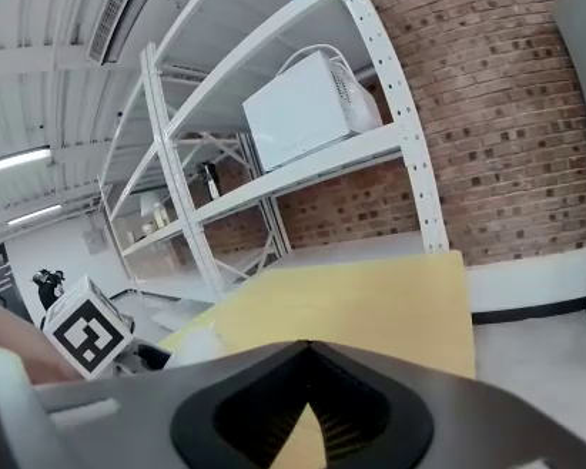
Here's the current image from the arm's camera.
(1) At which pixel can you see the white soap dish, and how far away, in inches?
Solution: Can't see any white soap dish
(2) How distant is the spot at (482, 324) from the tabletop at (351, 300)?
Solution: 40.5 inches
(3) How far does the spot at (404, 328) lie from the point of view of this shot?
Solution: 10.1 inches
(4) Note to self: check how much farther the spot at (496, 134) is from the camera than the spot at (415, 140).
Solution: 11.0 inches
